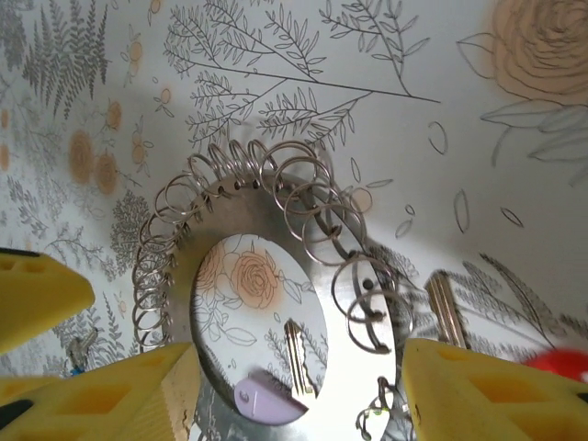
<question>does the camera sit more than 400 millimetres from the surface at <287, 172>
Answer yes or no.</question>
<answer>no</answer>
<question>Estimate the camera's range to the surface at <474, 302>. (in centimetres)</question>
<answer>11.1</answer>
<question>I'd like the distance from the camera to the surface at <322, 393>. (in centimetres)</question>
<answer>14.6</answer>
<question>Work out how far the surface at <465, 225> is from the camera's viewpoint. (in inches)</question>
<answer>4.4</answer>
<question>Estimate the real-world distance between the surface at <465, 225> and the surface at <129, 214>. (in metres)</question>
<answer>0.198</answer>
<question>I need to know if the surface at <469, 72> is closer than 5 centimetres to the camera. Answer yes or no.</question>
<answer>no</answer>
